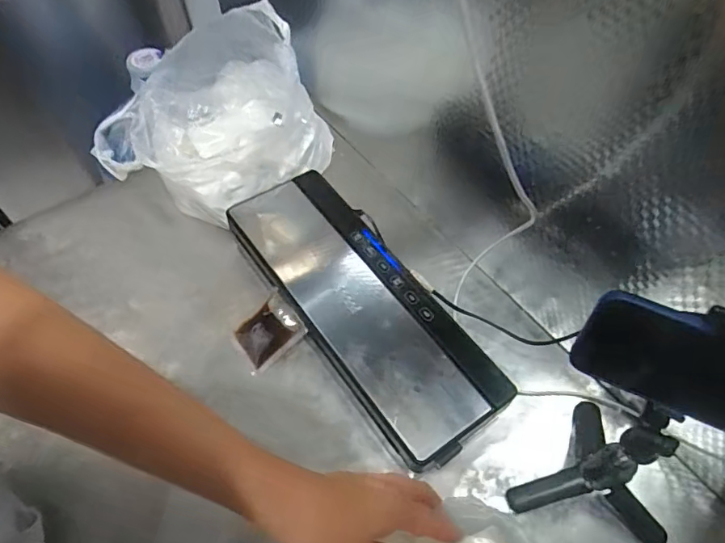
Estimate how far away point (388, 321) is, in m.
0.532
